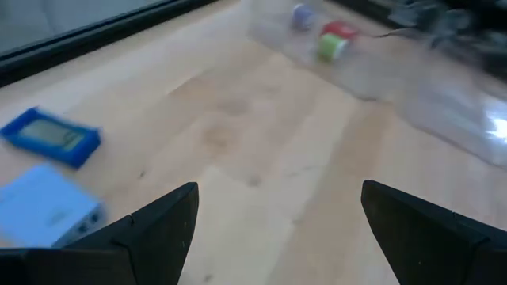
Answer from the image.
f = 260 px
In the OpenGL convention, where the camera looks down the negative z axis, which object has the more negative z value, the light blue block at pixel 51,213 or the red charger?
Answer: The red charger
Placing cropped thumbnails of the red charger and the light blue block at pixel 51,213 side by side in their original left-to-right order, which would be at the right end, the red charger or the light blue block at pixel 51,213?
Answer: The red charger
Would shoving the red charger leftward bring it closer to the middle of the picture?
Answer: Yes
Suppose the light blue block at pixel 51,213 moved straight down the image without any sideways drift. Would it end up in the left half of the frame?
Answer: Yes
